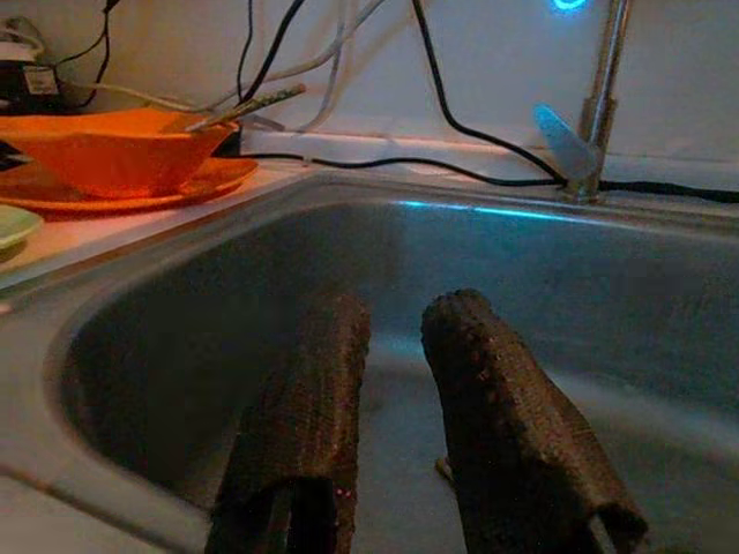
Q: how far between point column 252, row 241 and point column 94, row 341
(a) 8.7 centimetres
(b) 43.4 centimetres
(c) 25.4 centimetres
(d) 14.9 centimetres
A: (d) 14.9 centimetres
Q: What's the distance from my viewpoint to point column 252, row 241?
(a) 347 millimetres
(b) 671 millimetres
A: (a) 347 millimetres
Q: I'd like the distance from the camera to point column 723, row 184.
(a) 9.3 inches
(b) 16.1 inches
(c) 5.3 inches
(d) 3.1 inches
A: (b) 16.1 inches
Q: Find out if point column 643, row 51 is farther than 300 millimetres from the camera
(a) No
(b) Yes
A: (b) Yes
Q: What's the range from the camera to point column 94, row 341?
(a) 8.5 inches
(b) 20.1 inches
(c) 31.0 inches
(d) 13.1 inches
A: (a) 8.5 inches
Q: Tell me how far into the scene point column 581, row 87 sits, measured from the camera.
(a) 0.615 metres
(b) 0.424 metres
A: (b) 0.424 metres
